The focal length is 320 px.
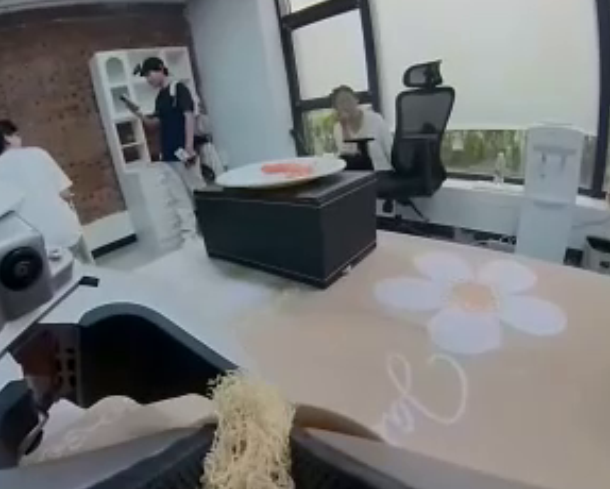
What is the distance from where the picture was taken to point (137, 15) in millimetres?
2636

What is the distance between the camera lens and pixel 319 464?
0.080m

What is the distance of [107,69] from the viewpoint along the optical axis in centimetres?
234.6

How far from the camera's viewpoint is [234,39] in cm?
288.6

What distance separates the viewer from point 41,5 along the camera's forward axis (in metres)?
1.861

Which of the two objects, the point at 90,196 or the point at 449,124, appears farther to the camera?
the point at 90,196

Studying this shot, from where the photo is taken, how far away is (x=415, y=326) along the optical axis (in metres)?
0.255

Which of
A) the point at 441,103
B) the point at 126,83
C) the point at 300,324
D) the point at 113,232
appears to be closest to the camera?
the point at 300,324

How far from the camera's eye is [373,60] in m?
2.461

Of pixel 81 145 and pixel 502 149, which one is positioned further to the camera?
pixel 81 145

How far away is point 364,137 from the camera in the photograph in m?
2.277

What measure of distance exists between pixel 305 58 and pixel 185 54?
125.4 cm

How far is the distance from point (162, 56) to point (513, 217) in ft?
10.986

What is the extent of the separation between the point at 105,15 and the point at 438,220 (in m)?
3.512

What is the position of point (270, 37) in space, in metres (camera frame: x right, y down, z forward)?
(-0.273, -1.971, 2.768)

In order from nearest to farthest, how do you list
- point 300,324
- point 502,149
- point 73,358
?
point 73,358, point 300,324, point 502,149

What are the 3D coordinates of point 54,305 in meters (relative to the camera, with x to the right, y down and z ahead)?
(-0.105, 0.024, 0.108)

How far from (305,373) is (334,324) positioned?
2.43 inches

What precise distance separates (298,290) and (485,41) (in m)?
2.561

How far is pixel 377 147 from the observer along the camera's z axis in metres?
2.294

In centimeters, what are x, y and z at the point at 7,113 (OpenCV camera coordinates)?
(-248.0, -119.2, 195.8)

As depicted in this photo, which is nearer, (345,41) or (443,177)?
(443,177)

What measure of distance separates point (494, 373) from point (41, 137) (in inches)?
132.23
